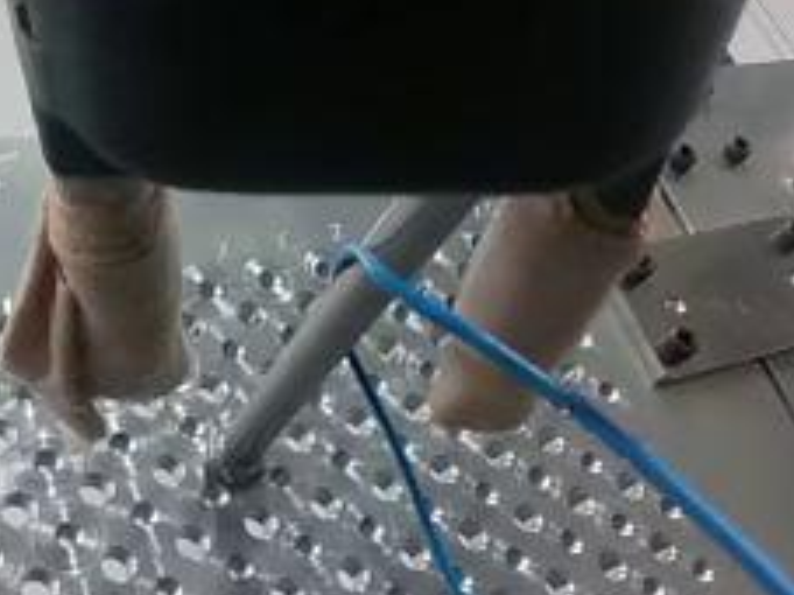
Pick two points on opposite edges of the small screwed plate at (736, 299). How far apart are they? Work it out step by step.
True size ≈ 5.2 cm
Opposite edges: (715, 228), (752, 362)
Size in pixels = √((752 − 715)² + (362 − 228)²) = 139 px
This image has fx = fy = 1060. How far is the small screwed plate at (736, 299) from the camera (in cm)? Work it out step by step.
Distance from the camera = focal length × true size / size in pixels = 1060 × 5.2 / 139 = 39.7 cm
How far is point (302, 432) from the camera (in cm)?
30.3
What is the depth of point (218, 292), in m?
0.315
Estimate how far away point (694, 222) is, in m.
0.395
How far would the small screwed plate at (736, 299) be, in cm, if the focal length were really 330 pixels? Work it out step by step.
Distance from the camera = focal length × true size / size in pixels = 330 × 5.2 / 139 = 12.3 cm
